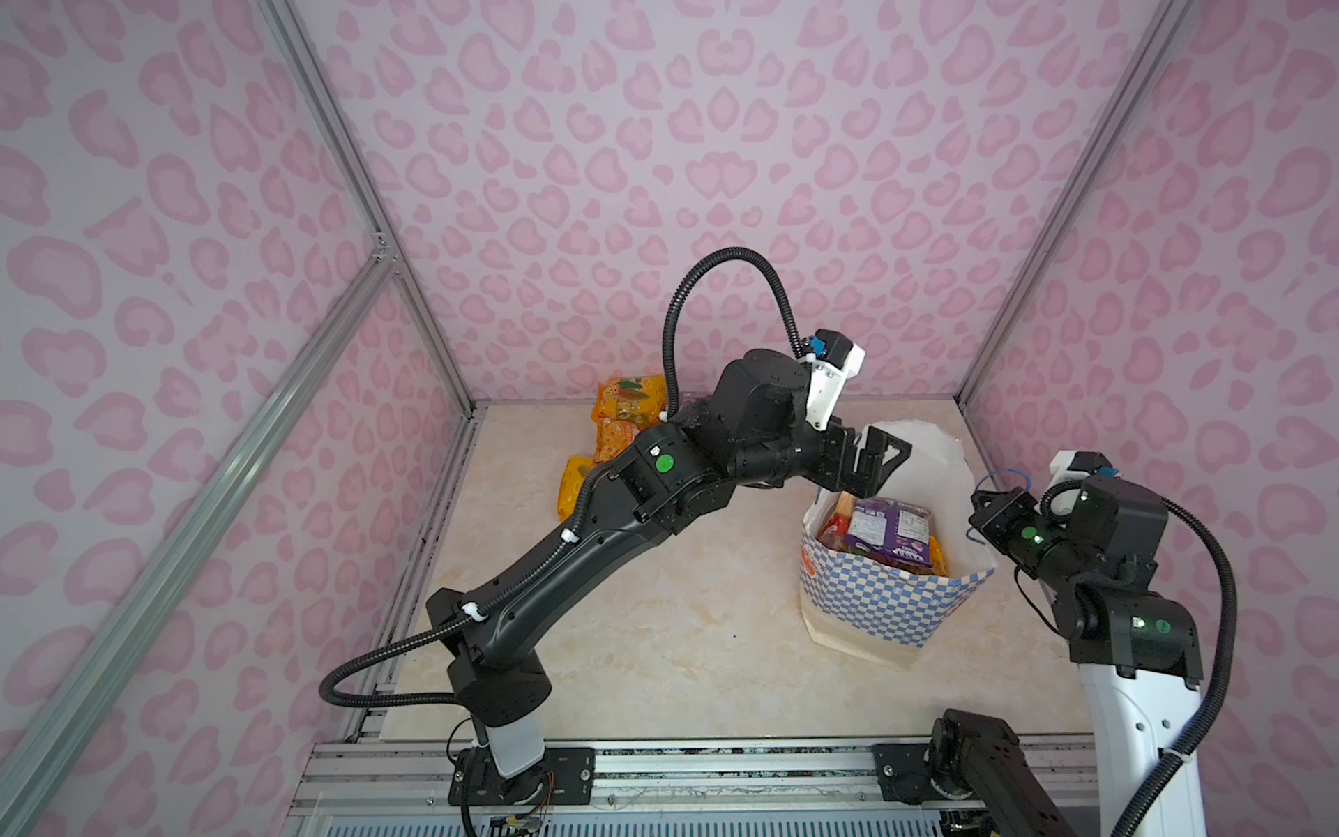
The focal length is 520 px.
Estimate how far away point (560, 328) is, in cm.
111.2
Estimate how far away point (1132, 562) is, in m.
0.460
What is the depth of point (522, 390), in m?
1.243
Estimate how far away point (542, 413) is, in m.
1.209
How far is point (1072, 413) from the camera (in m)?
0.952
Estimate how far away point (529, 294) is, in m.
1.047
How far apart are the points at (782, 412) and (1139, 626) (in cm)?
33.9
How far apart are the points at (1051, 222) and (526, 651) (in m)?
1.087
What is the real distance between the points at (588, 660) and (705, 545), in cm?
28.8
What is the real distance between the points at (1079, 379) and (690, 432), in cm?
83.8
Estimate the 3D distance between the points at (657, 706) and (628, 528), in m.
0.529
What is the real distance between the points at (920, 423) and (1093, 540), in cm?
37.0
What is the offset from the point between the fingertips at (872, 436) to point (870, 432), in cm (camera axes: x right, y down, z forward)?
-3.4, -0.3, -8.8
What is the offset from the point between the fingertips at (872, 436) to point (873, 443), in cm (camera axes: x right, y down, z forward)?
-3.1, 0.7, -9.1
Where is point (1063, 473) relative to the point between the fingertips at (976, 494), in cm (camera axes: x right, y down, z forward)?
4.4, -3.3, -9.7
